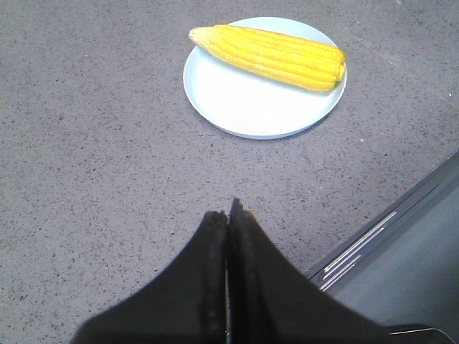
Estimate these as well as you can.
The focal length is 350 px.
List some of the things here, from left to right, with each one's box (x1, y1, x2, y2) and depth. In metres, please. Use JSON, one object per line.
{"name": "white plate", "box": [184, 17, 347, 139], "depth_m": 0.400}
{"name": "yellow corn cob", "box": [189, 25, 346, 92], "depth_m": 0.370}

